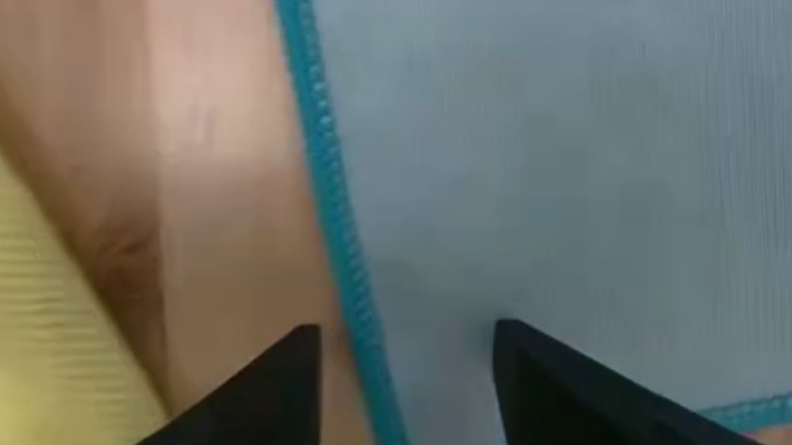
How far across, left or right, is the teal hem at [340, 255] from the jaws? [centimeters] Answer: left: 1.1
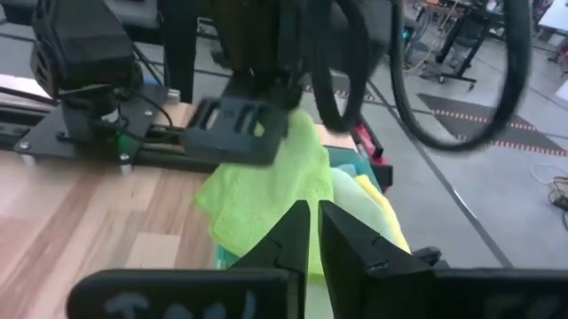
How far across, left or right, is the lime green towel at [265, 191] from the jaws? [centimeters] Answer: left: 3.0
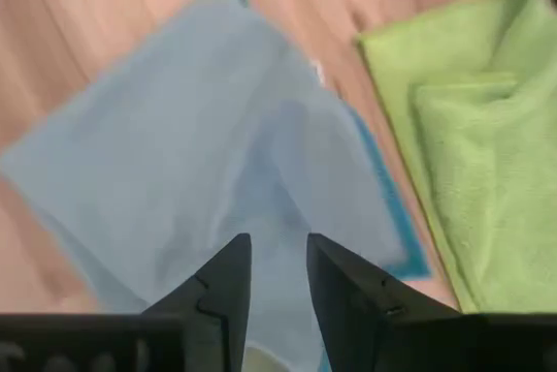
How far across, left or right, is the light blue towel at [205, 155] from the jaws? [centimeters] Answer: left: 3.6
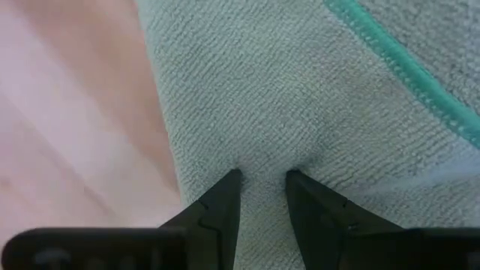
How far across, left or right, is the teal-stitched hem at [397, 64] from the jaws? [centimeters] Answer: right: 4.4
